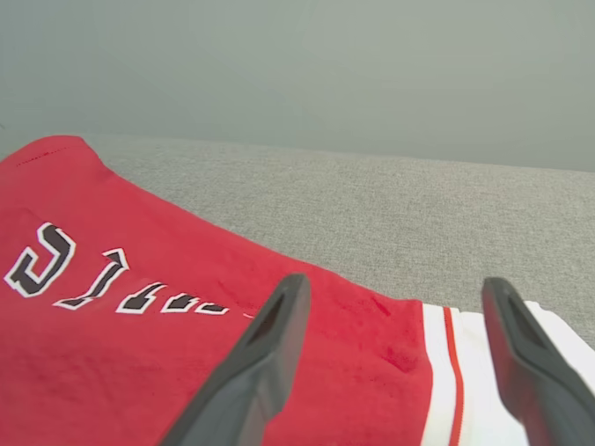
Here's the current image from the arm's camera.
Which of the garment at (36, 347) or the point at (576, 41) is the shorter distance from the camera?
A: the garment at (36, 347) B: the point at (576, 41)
A: the garment at (36, 347)
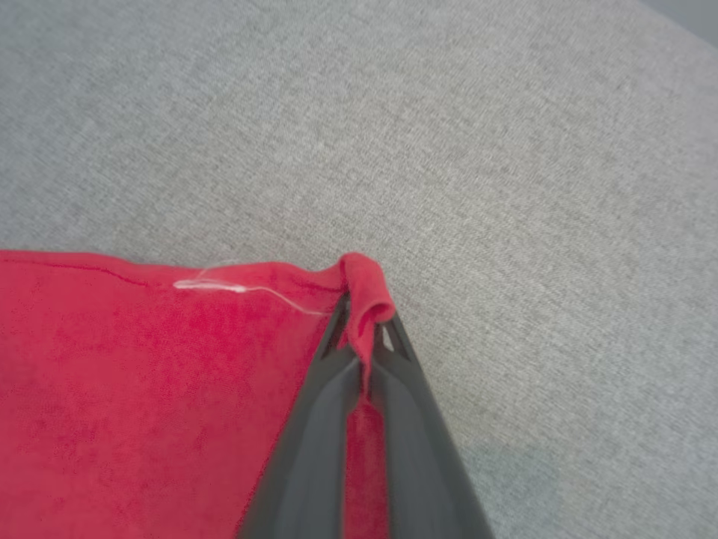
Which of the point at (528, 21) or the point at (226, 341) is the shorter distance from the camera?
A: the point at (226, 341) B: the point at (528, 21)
A: the point at (226, 341)
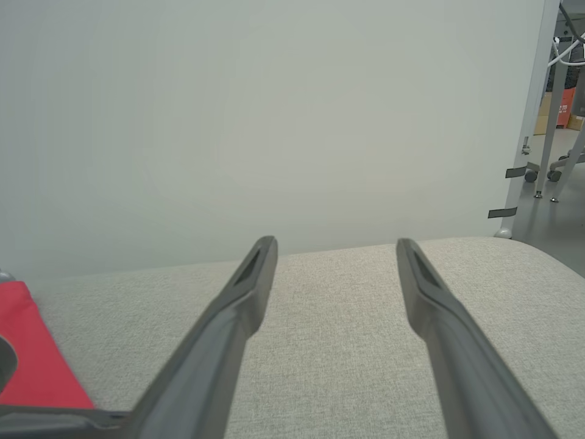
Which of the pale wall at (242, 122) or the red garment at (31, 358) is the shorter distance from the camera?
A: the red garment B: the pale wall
A: the red garment
